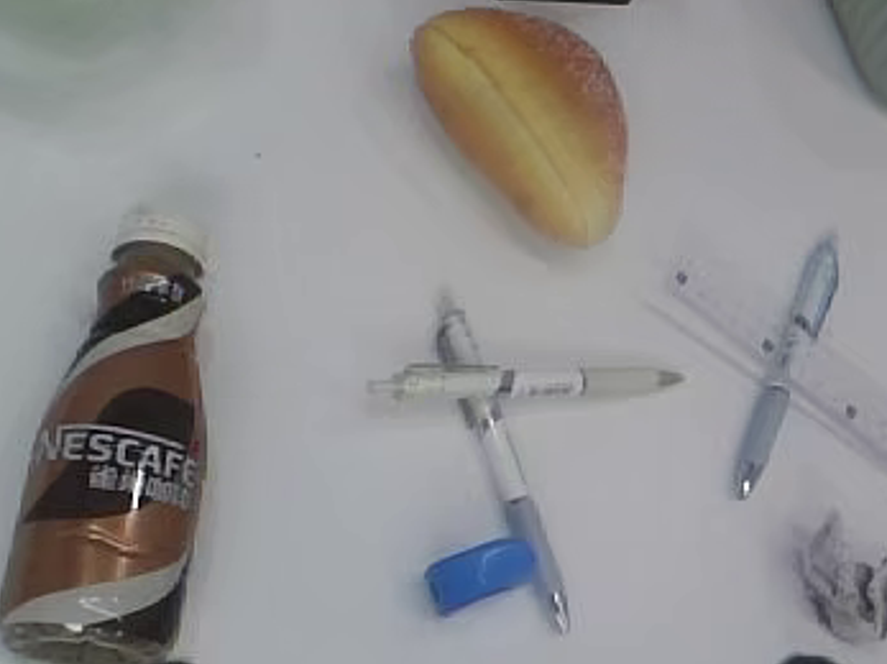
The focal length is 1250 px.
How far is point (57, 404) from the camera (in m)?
0.426
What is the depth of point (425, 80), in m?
0.534
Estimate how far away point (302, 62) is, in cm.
54.9
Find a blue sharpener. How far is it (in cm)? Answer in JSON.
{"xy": [492, 568], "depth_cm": 45.5}
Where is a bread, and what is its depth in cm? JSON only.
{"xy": [525, 95], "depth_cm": 51.0}
